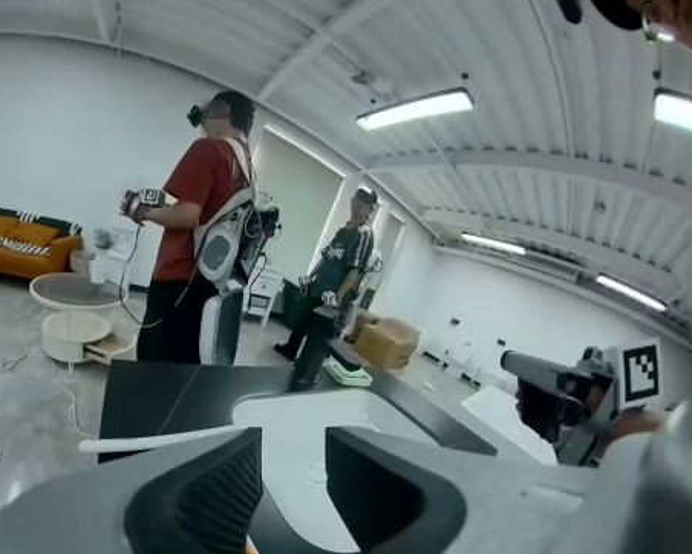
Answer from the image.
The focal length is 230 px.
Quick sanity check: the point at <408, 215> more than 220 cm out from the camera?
Yes
